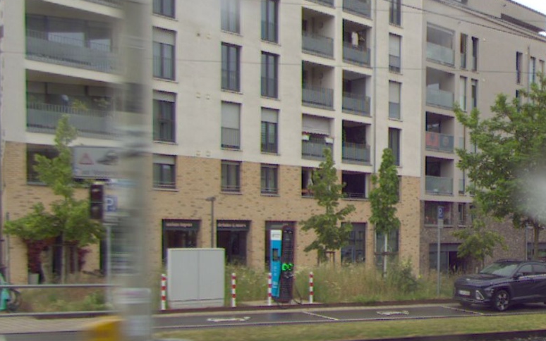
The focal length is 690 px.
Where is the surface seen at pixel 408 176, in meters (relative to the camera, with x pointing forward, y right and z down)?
(45.10, 8.74, 0.29)

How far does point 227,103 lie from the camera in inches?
1495

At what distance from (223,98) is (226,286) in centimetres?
1813

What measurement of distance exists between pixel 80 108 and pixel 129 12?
32.2 meters

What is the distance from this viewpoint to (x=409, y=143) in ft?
148

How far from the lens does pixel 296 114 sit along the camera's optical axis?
40145 mm

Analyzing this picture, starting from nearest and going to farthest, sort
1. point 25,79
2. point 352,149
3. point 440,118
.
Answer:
point 25,79 → point 352,149 → point 440,118

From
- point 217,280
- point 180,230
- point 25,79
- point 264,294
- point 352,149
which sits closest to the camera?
point 217,280

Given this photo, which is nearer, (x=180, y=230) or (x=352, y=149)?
(x=180, y=230)

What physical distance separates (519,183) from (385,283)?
6.49 meters

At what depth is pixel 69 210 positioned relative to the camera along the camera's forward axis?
78.6 ft

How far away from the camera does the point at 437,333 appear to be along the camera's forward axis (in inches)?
480

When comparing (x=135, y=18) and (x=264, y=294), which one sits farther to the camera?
(x=264, y=294)

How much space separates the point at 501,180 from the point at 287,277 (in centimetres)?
937

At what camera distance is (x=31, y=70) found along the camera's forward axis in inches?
1345

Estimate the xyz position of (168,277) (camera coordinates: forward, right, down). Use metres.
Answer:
(19.51, -2.72, 2.78)

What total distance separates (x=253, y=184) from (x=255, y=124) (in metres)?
3.06

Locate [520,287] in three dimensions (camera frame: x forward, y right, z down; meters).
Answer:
(21.43, 7.96, 3.62)

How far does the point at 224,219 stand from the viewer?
37.5 meters

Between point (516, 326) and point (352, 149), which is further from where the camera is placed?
point (352, 149)

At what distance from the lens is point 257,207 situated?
3836 centimetres

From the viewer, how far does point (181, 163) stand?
3602 centimetres

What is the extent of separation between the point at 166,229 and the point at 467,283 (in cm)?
2150
